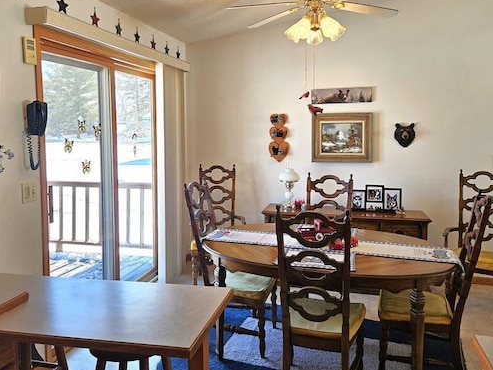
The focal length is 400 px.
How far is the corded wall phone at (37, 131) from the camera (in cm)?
222.9
